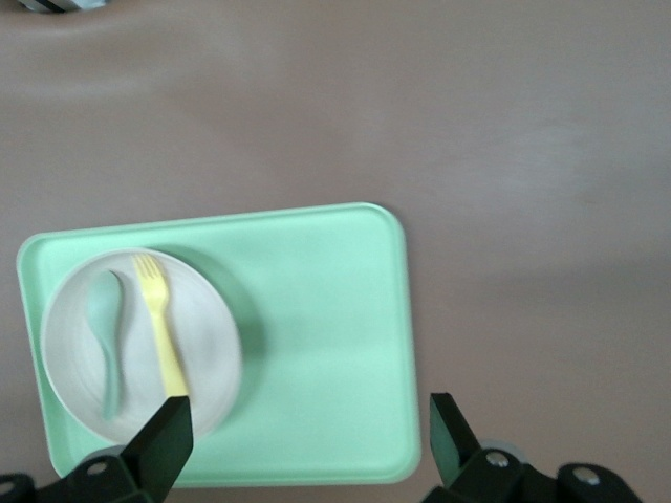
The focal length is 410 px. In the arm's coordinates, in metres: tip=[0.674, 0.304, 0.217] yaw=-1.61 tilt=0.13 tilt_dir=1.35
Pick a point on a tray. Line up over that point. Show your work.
Tray: pixel (325, 335)
Spot straight below the gripper: (354, 296)
Offset right in the image ≈ -0.028 m
Offset up in the image ≈ -0.038 m
Image right, in the arm's axes = (cos(yaw), sin(yaw)) = (cos(-1.61), sin(-1.61)) = (-0.039, -0.999)
Image up, in the arm's axes = (-sin(yaw), cos(yaw)) = (0.999, -0.039)
Move = offset right · image right + offset up · image up = -0.028 · (-0.039, -0.999) + (-0.038) · (0.999, -0.039) = (-0.037, 0.029) m
Target = tip + move = (0.674, 0.304) + (-0.037, 0.029) = (0.637, 0.333) m
Length of the move = √((-0.037)² + 0.029²) = 0.047 m
Lined up before moving (within 0.02 m)? 0.047 ≥ 0.02, so no
